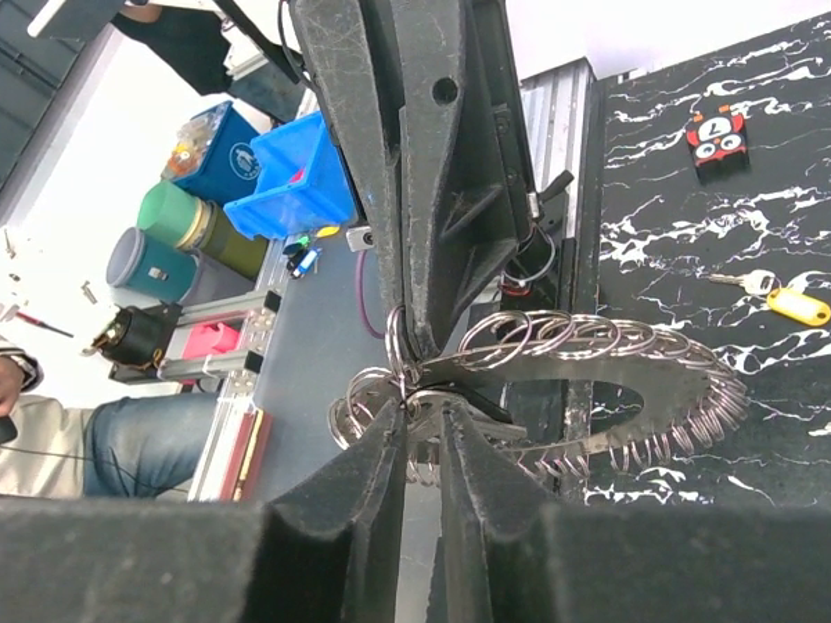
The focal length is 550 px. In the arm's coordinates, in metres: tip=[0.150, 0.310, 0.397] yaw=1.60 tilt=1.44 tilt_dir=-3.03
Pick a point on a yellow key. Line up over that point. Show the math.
Yellow key: pixel (790, 303)
Spot straight below the gripper: (685, 575)
Error right in the image ≈ 0.134 m
Error up in the image ≈ 0.203 m
Image right, in the arm's axes = (cos(yaw), sin(yaw)) = (cos(1.60), sin(1.60)) = (-0.029, 1.000)
Image up, in the arm's axes = (-sin(yaw), cos(yaw)) = (-1.000, -0.029)
Move = error right × image right + error up × image up = 0.134 × (-0.029, 1.000) + 0.203 × (-1.000, -0.029) = (-0.207, 0.128) m
Target = tip + move = (0.150, 0.310) + (-0.207, 0.128) = (-0.057, 0.438) m
Distance to move = √((-0.207)² + 0.128²) = 0.243 m
Lined up before the move (within 0.02 m)? 0.243 ≥ 0.02, so no
